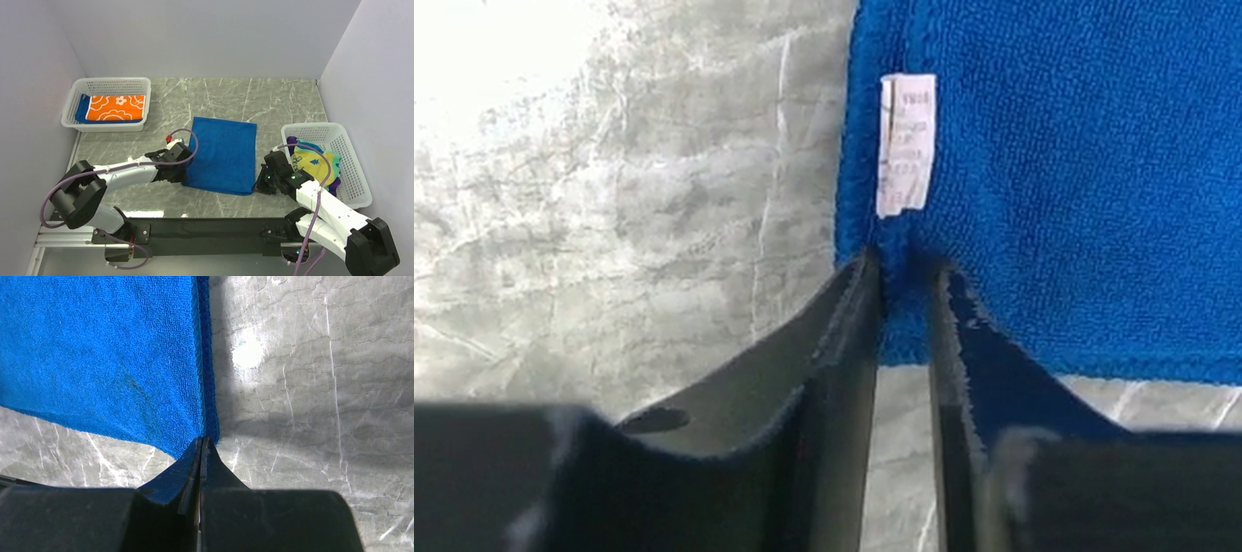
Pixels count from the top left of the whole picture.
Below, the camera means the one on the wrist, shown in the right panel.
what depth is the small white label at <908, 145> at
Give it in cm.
14.2 centimetres.
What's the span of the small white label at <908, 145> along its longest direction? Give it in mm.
24 millimetres.
